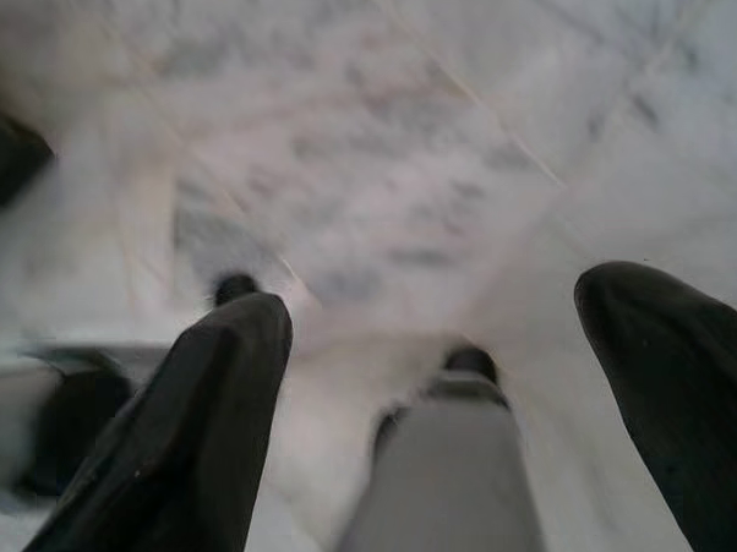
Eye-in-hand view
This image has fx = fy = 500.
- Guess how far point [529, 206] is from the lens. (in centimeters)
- 59.8 cm
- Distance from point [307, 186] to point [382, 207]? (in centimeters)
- 10.4 cm
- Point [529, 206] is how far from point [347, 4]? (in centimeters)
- 35.0 cm
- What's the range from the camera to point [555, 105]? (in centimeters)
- 59.1 cm
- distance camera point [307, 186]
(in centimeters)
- 64.9 cm
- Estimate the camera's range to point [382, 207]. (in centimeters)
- 63.2 cm
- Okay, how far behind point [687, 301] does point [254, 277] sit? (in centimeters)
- 59.1 cm
